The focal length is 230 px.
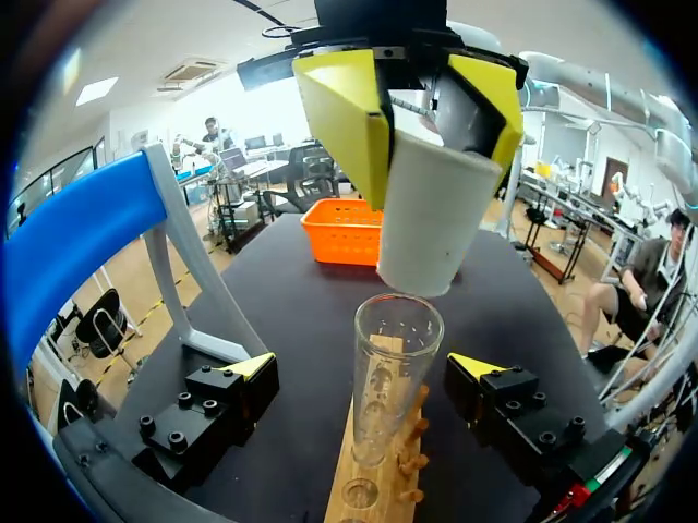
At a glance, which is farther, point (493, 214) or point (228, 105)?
point (228, 105)

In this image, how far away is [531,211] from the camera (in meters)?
2.327

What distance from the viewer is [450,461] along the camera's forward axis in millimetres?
163

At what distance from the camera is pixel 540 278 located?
171.8 cm

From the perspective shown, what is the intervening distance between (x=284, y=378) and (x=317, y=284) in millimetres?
185

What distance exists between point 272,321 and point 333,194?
5.079 feet

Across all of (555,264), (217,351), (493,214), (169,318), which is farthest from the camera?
(493,214)

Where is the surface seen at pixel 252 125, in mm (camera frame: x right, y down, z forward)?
(-2587, -3543, 4312)

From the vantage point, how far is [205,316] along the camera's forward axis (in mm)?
325

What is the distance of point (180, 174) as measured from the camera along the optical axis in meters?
2.336

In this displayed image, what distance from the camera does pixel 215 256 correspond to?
198.4cm

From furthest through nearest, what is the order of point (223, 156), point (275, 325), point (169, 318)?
point (223, 156)
point (169, 318)
point (275, 325)

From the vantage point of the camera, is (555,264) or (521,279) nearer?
(521,279)

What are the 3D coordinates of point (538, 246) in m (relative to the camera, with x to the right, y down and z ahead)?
(2.198, -0.321, 2.231)

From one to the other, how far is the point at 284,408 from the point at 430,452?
0.541 ft

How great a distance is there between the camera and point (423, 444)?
184mm

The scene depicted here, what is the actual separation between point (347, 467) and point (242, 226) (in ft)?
8.432

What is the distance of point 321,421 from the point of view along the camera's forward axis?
0.209 meters

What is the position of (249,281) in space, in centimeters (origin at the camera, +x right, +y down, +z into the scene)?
(-21.0, 1.7, 40.4)

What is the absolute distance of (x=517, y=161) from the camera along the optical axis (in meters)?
1.697

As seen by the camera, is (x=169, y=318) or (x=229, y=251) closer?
(x=169, y=318)

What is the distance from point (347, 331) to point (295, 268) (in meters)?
0.187

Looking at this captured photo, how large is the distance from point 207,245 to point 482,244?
8.541 ft
